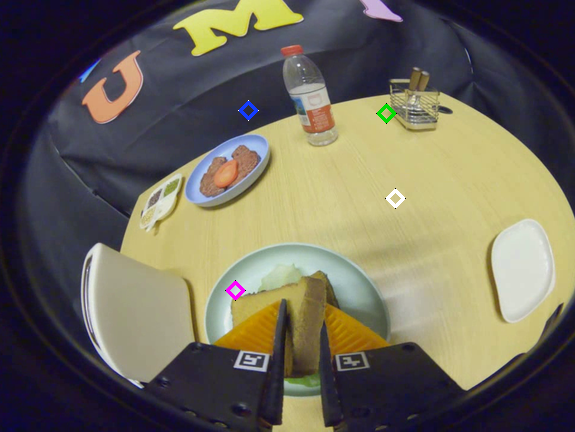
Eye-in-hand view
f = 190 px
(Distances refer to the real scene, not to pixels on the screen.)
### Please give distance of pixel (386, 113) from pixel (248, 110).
42.0 cm

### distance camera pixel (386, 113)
35.0 cm

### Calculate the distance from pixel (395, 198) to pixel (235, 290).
24.8 cm

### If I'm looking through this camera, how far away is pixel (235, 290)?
22.0 cm

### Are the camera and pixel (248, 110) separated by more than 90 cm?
No

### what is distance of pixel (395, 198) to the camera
22.8 cm

